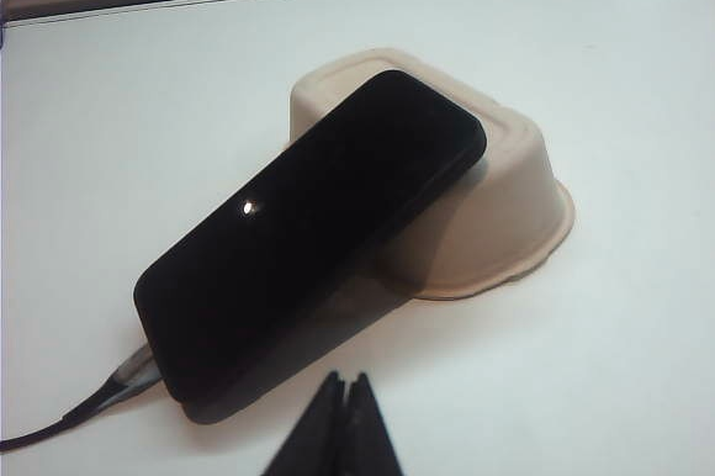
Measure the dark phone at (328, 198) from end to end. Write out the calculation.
True size ≈ 16.5 cm
Endpoints: (157, 359), (440, 95)
Apparent size = √((440 - 157)² + (359 - 95)²) = 387 px
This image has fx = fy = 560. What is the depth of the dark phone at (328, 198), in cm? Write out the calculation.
Depth = focal length × true size / apparent size = 560 × 16.5 / 387 = 23.9 cm
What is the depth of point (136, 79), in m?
0.49
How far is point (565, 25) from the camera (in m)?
0.48
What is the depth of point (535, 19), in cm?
49.7
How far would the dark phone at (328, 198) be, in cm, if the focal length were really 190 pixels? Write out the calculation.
Depth = focal length × true size / apparent size = 190 × 16.5 / 387 = 8.1 cm
